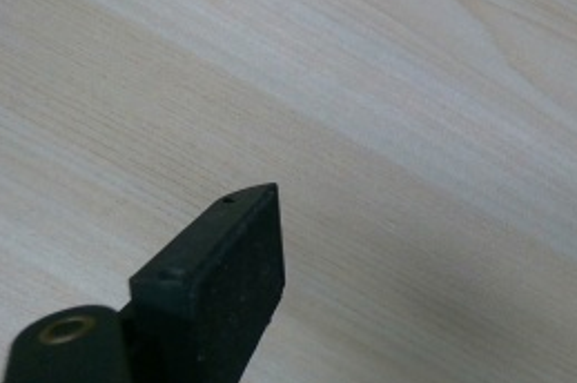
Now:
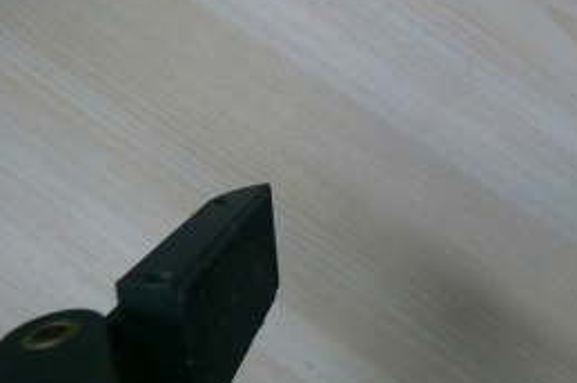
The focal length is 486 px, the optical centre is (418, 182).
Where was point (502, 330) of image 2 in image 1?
[422, 302]
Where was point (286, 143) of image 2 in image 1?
[195, 137]
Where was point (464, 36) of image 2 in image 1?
[368, 21]
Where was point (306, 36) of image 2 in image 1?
[209, 30]
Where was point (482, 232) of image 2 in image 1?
[397, 209]
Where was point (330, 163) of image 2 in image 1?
[241, 154]
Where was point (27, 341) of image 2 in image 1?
on the gripper
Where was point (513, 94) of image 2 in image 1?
[419, 74]
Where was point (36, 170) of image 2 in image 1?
out of view
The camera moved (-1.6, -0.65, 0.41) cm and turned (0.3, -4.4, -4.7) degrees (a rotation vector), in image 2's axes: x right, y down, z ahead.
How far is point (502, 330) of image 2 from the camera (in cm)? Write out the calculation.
In image 1: (422, 302)
Lens distortion: small
With the camera's turn undone = (422, 302) rotated by (-0.3, 4.4, 4.7) degrees = (449, 307)
Shift in x = 449 - 502 = -53 px
Pixels from centre = 449 - 418 = 31 px
Depth = (focal length · move right - pixels from centre · move ahead) / shift = (486 · (-1.6) - 31 · 0.41) / (-53) = (-777.6 - 12.71) / (-53) = -790.31 / (-53) = 14.9 cm
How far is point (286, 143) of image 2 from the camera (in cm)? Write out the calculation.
In image 1: (195, 137)
Lens distortion: small
With the camera's turn undone = (195, 137) rotated by (-0.3, 4.4, 4.7) degrees = (243, 125)
Shift in x = 243 - 286 = -43 px
Pixels from centre = 243 - 418 = -175 px
Depth = (focal length · move right - pixels from centre · move ahead) / shift = (486 · (-1.6) - (-175) · 0.41) / (-43) = (-777.6 - (-71.75)) / (-43) = -705.85 / (-43) = 16.4 cm
